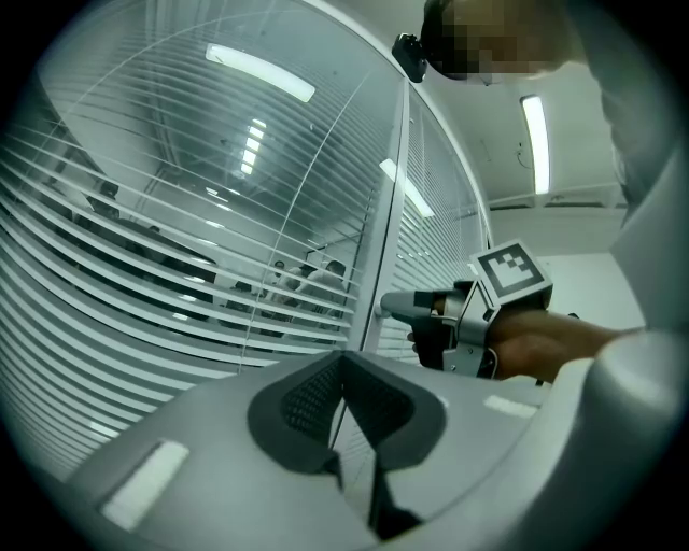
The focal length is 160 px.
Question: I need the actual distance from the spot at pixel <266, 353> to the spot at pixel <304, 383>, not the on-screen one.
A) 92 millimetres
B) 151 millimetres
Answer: B

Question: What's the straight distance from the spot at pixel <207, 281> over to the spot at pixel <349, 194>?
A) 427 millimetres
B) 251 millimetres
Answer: B

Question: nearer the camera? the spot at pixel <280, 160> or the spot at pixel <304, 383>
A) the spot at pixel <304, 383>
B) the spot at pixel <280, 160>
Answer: A

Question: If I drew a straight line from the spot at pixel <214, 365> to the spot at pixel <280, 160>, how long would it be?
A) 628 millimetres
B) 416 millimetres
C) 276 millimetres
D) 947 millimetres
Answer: C

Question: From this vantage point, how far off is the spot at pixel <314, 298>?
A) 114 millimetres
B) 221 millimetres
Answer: B

